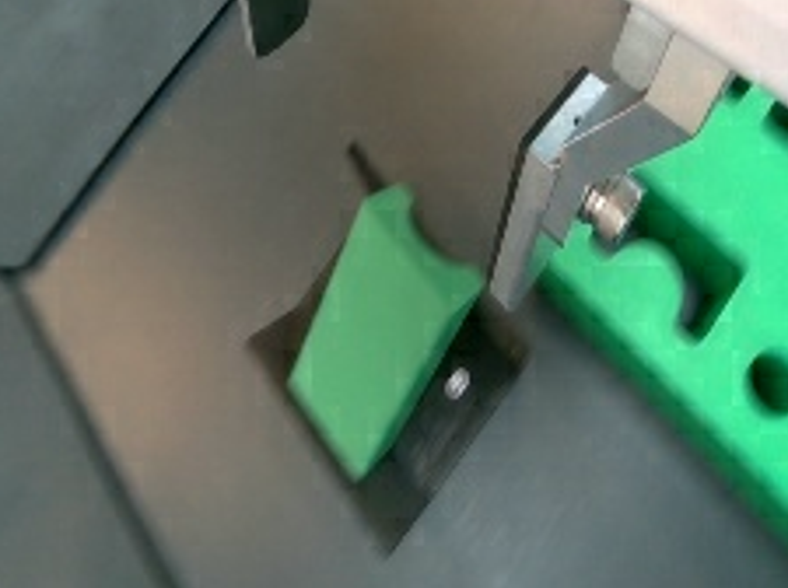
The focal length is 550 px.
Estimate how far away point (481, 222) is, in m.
0.34
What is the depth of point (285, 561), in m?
0.33
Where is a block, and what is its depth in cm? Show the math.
Location: (390, 309)
Opposite edges: (322, 301), (435, 366)
Size in pixels = √((435 - 322)² + (366 - 301)²) = 130 px
Actual size ≈ 6.3 cm
Depth = focal length · actual size / size in pixels = 550 · 6.3 / 130 = 26.7 cm
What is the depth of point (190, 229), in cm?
38.5
